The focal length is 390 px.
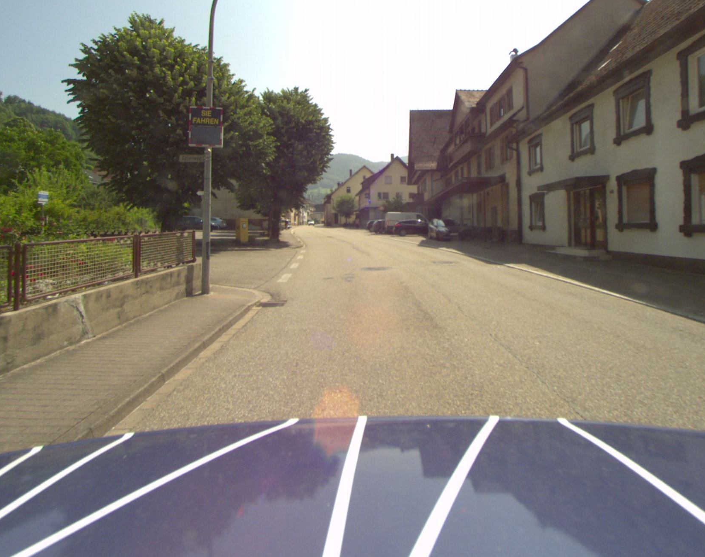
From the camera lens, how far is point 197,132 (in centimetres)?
736

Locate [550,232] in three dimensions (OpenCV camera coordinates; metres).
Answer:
(8.52, -2.01, 16.36)

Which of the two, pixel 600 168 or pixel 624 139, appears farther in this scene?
pixel 600 168

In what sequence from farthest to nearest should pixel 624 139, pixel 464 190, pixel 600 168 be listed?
1. pixel 464 190
2. pixel 600 168
3. pixel 624 139

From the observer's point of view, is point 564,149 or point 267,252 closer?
point 564,149

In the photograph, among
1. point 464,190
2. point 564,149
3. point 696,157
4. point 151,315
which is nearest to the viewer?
point 151,315

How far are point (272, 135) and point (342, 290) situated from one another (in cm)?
1512

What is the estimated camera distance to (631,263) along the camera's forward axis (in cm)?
1118

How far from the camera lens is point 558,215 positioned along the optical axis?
15531mm

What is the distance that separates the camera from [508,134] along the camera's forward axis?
68.4ft

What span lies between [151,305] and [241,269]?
21.6ft

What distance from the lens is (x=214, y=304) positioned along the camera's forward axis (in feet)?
25.7

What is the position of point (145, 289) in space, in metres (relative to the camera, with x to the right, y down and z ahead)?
(-3.22, 0.14, 6.22)

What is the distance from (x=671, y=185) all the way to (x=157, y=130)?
1740cm

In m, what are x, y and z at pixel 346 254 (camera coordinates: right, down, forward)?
(-0.27, -1.12, 17.78)

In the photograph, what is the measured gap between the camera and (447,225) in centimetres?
2756

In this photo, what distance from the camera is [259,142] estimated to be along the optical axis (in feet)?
57.1

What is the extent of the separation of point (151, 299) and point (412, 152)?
47.3m

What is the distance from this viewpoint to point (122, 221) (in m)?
27.7

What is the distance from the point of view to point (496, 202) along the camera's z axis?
77.1 ft

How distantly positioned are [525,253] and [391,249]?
669 cm

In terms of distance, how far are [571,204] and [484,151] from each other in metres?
12.9
